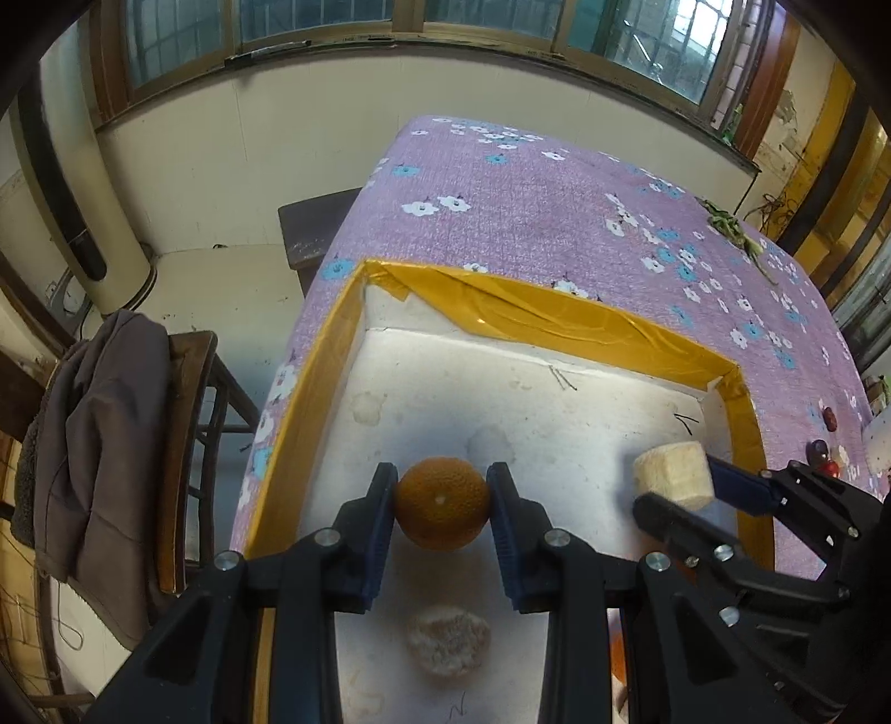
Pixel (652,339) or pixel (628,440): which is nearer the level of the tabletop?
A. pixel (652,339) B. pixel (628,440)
B.
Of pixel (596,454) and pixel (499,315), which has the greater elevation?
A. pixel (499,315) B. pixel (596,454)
A.
